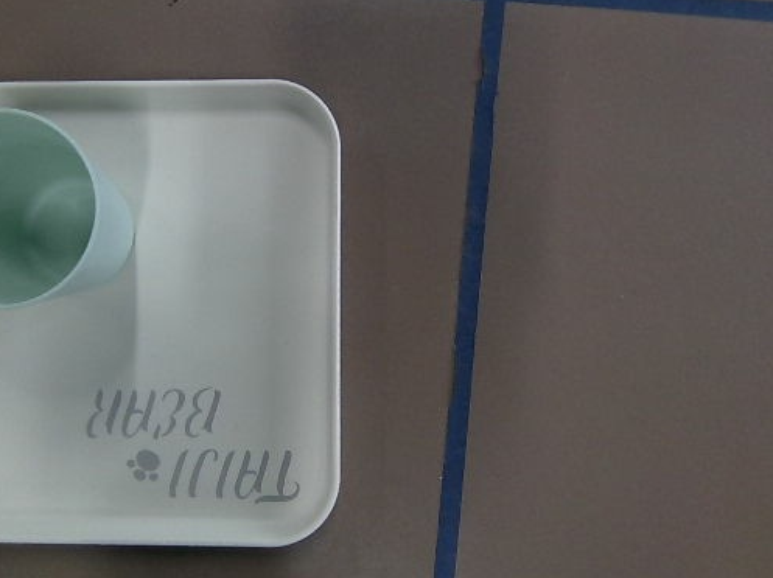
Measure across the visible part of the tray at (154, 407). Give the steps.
Actual size ~ 22.5 cm
Edge pixels: (77, 83), (77, 541)
Size in the image = 541 - 83 = 458 px
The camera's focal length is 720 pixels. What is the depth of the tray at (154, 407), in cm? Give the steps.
Distance from the camera = focal length * actual size / size in the image = 720 * 22.5 / 458 = 35.4 cm
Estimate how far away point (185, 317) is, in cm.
35.3
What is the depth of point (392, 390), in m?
0.35
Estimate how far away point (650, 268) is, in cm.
34.8
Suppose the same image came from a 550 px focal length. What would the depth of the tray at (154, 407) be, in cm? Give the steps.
Distance from the camera = focal length * actual size / size in the image = 550 * 22.5 / 458 = 27.0 cm
